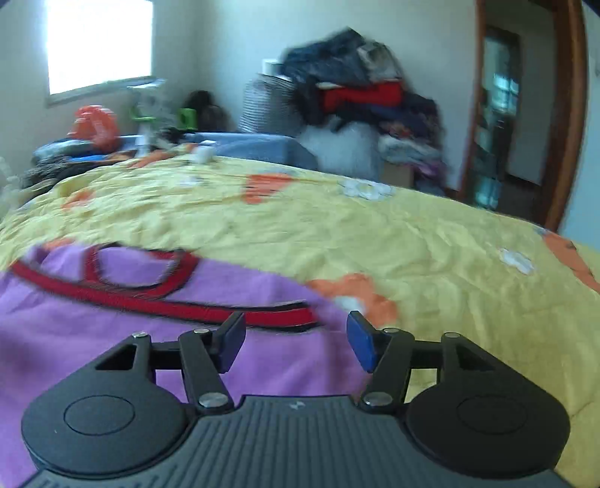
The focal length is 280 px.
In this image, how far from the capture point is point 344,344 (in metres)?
0.205

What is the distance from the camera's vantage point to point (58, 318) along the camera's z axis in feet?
0.680

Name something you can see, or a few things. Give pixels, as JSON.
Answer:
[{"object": "hem band", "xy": [278, 317]}]

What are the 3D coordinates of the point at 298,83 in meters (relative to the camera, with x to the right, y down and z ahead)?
(0.012, -1.083, 1.576)

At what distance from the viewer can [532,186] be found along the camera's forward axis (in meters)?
2.588

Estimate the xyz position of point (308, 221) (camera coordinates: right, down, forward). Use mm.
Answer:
(16, -43, 392)

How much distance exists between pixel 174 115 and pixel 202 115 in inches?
12.16

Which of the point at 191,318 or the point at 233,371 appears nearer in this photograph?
the point at 233,371

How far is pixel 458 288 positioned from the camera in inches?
10.27

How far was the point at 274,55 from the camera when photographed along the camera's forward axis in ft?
6.775

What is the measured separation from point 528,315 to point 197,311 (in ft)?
1.088

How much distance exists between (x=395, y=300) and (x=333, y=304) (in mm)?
61

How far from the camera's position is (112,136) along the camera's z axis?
1157 mm

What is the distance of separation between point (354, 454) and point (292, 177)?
1.743ft

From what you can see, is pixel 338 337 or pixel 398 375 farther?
pixel 338 337

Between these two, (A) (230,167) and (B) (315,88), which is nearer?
(A) (230,167)

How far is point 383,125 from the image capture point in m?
1.634

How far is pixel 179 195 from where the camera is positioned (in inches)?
18.68
